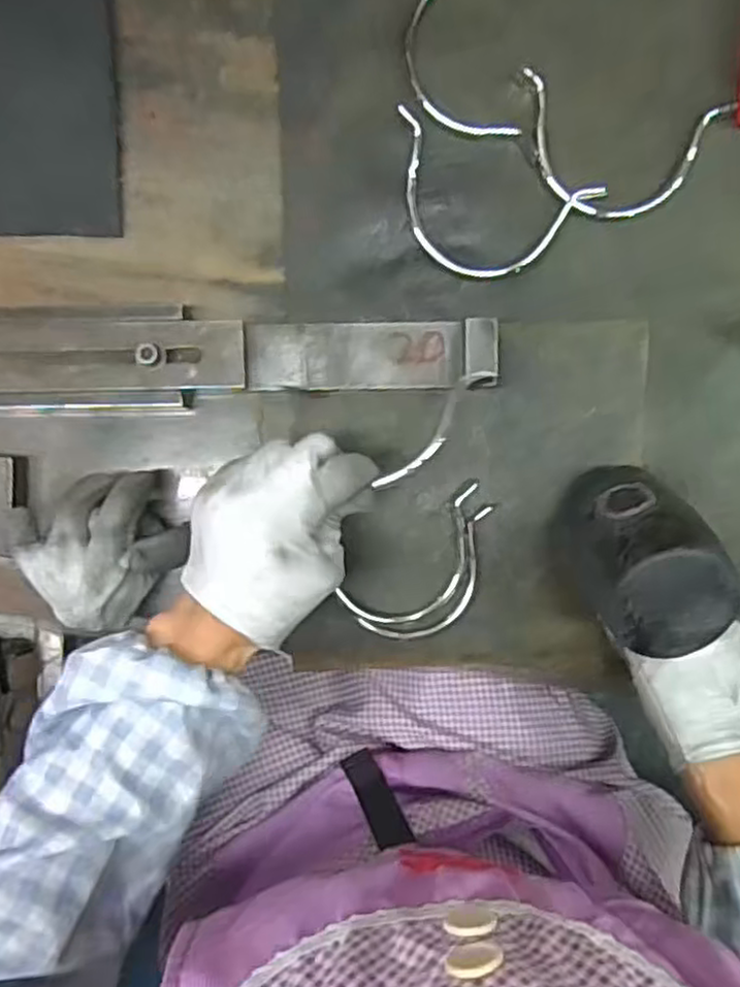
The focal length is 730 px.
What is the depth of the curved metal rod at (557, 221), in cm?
43.0
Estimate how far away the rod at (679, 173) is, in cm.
42.9
